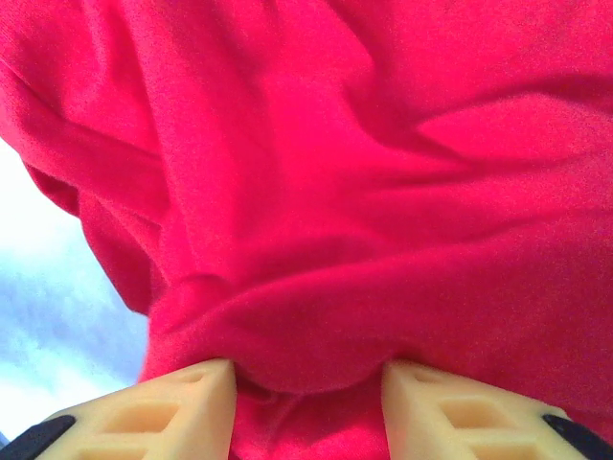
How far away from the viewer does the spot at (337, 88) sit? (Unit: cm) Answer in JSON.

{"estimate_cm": 10.3}

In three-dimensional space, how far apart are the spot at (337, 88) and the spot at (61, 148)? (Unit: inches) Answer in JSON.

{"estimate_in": 3.4}

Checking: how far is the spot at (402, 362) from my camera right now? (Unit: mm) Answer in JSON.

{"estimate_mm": 86}

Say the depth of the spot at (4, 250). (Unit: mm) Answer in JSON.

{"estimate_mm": 305}

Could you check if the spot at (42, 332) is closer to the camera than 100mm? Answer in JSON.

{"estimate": false}

